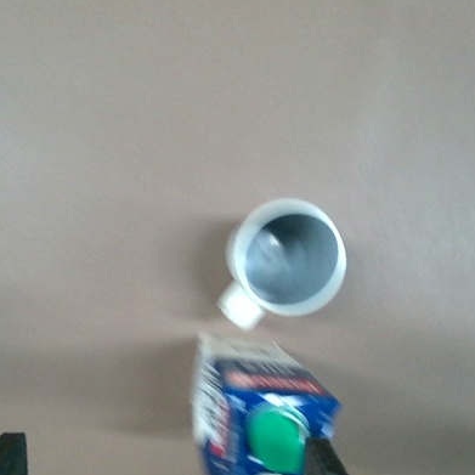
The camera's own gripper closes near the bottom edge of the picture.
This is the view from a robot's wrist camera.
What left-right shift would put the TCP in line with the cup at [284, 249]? right by 0.096 metres
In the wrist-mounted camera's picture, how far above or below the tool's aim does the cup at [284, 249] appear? up by 0.070 metres
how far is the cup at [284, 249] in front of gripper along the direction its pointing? approximately 0.299 metres
